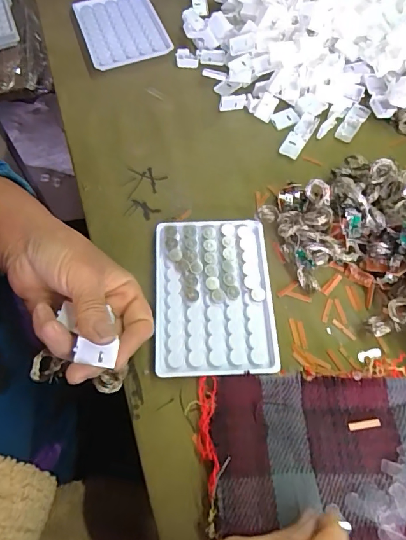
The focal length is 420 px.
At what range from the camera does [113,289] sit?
318 millimetres

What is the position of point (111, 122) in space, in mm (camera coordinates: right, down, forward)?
(-99, -160, 430)

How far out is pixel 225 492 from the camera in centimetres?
30.0

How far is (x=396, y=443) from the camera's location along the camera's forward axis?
0.307m

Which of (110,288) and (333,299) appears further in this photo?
(333,299)

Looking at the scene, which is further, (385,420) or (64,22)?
(64,22)

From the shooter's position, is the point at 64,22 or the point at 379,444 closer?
the point at 379,444

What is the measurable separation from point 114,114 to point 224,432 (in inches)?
12.82

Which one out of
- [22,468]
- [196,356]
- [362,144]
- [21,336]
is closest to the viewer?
[22,468]

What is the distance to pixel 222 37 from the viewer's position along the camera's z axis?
450mm

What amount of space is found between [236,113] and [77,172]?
17.9 centimetres

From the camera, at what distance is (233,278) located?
355 mm

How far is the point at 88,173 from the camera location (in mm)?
403

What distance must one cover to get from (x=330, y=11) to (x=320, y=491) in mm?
427

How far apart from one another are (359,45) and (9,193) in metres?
0.378

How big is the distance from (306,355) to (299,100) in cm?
25.8

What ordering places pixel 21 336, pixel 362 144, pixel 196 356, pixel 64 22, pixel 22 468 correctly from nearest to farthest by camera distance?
pixel 22 468 → pixel 196 356 → pixel 21 336 → pixel 362 144 → pixel 64 22

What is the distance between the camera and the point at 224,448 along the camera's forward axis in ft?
1.014

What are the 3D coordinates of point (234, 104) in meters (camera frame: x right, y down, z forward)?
(0.034, -0.178, 0.429)

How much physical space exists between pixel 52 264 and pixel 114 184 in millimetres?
136

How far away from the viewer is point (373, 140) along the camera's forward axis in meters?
0.428

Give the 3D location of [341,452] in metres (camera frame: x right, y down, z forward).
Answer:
(0.093, 0.120, 0.309)

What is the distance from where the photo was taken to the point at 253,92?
0.429 m
